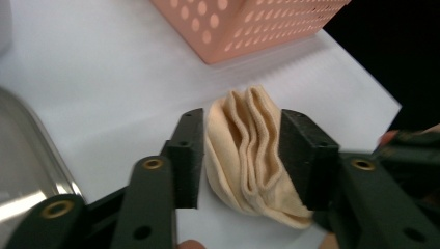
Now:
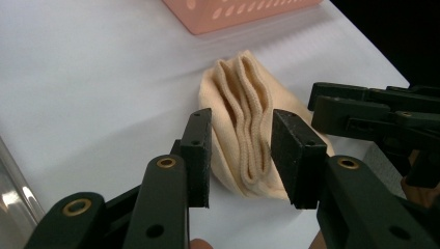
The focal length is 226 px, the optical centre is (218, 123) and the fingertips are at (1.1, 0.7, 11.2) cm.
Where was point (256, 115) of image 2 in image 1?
[264, 137]
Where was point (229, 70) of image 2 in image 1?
[240, 98]
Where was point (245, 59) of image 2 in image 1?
[254, 90]
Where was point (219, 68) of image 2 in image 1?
[231, 97]
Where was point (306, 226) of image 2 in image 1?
[306, 246]
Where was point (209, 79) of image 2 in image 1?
[219, 106]
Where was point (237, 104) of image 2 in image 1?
[244, 127]
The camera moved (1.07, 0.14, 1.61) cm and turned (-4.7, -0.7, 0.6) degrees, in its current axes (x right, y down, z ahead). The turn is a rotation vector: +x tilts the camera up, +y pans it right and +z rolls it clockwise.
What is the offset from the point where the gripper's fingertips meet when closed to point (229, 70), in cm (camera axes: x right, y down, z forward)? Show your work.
Same point in image 1: (240, 98)
Lens distortion: small
With the camera's turn undone = (240, 98) rotated by (4.7, 0.7, -0.6) degrees = (243, 79)
Parallax in x = 243 − 229 = 14 px
Pixels from centre = 243 − 218 = 25 px
Depth = (focal length × move right − pixels from centre × move ahead) ÷ parallax = (226 × 1.07 − 25 × 1.61) ÷ 14 = (241.82 − 40.25) ÷ 14 = 201.57 ÷ 14 = 14.4 cm
Right of the camera = (x − centre x) × depth ÷ focal length = (229 − 218) × 14.4 ÷ 226 = 0.7 cm
Down from the camera = (y − centre y) × depth ÷ focal length = (70 − 123) × 14.4 ÷ 226 = -3.4 cm
From the fingertips = (right, down, depth) − fingertips = (0.7, -3.4, 14.4) − (1.1, 0.7, 11.2) = (-0.4, -4.1, 3.2) cm
If I closed now, would that point be between the fingertips? no
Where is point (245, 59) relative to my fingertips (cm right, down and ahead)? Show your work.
Same point in image 1: (254, 90)
Lens distortion: small
With the camera's turn undone = (254, 90) rotated by (4.7, 0.7, -0.6) degrees = (257, 70)
Parallax in x = 257 − 245 = 12 px
Pixels from centre = 257 − 218 = 39 px
Depth = (focal length × move right − pixels from centre × move ahead) ÷ parallax = (226 × 1.07 − 39 × 1.61) ÷ 12 = (241.82 − 62.79) ÷ 12 = 179.03 ÷ 12 = 14.9 cm
Right of the camera = (x − centre x) × depth ÷ focal length = (245 − 218) × 14.9 ÷ 226 = 1.8 cm
Down from the camera = (y − centre y) × depth ÷ focal length = (59 − 123) × 14.9 ÷ 226 = -4.2 cm
From the fingertips = (right, down, depth) − fingertips = (1.8, -4.2, 14.9) − (1.1, 0.7, 11.2) = (0.7, -4.9, 3.7) cm
If I closed now, would that point be between the fingertips? no
